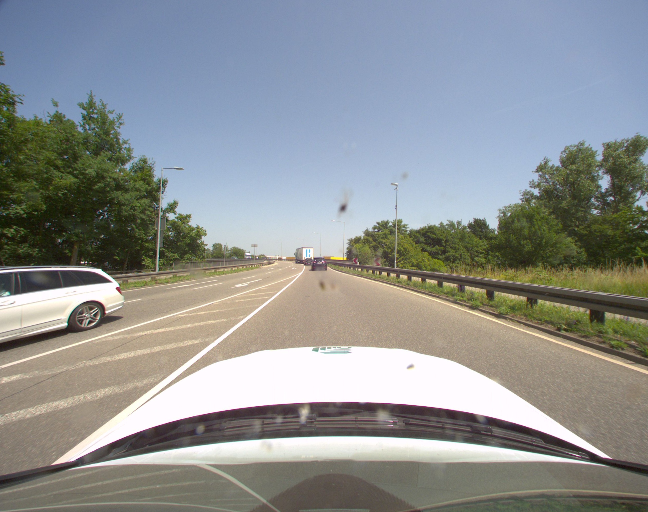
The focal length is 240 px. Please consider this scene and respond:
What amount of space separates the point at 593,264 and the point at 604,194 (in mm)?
13043

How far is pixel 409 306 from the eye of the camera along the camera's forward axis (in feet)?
24.4

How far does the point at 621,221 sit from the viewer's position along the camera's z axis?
1222 inches

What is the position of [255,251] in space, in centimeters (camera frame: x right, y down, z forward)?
(-1095, -38, 3611)

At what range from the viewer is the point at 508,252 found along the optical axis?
3944 cm

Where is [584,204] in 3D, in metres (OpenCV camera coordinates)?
(43.11, -8.29, 40.85)

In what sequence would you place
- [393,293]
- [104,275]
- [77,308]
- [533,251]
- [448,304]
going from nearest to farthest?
[77,308] < [104,275] < [448,304] < [393,293] < [533,251]

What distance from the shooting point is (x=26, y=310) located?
14.4 feet

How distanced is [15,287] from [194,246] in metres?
23.1

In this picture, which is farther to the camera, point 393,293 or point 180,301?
point 393,293

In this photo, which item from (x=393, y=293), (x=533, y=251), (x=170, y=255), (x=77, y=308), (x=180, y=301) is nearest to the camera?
(x=77, y=308)

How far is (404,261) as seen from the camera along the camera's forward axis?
1270 inches

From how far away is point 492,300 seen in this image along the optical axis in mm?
7119

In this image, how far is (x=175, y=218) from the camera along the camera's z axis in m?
25.5

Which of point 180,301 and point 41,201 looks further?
point 41,201

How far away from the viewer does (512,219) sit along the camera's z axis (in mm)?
40121

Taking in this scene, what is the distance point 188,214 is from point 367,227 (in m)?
29.2

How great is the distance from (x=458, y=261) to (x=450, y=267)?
1.41 meters

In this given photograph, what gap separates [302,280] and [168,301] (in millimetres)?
8729

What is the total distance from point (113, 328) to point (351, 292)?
7.71 metres

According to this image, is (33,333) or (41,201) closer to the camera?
(33,333)

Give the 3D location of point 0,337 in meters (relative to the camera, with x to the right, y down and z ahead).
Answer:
(-5.50, 1.38, 4.07)

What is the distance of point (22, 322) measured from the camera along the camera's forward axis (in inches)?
171
